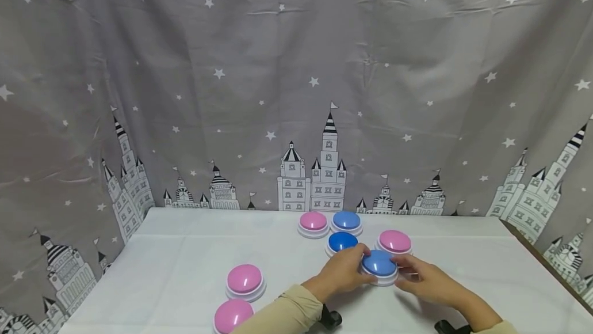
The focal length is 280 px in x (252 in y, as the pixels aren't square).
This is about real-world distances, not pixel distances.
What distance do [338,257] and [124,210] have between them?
0.546 metres

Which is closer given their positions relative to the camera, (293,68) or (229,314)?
(229,314)

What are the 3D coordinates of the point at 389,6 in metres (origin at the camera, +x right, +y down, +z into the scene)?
(0.175, -0.339, 0.541)

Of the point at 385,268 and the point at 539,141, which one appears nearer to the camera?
the point at 385,268

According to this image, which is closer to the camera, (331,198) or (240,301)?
(240,301)

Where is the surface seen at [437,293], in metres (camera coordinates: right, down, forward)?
(0.242, 0.242, 0.485)

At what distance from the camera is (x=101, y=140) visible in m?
0.596

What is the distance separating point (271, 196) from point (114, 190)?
395mm

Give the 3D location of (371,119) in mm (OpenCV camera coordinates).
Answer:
(176, -124, 668)

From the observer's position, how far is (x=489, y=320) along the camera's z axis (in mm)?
441

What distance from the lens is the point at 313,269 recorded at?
62.0 centimetres

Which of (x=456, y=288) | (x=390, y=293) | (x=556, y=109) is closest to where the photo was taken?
(x=456, y=288)

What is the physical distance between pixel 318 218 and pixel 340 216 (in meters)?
0.061

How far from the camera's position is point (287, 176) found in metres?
0.767

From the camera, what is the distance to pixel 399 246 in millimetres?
675

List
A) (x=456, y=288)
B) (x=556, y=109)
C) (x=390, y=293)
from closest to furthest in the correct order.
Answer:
(x=456, y=288), (x=390, y=293), (x=556, y=109)

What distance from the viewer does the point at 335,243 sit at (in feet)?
2.216

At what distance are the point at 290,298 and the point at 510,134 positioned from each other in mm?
630

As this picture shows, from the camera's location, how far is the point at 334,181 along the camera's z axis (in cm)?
77.2

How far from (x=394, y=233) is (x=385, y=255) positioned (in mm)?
89

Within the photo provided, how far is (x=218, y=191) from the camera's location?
2.586 feet

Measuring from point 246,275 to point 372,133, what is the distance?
46.4cm

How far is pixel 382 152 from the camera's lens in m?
0.710
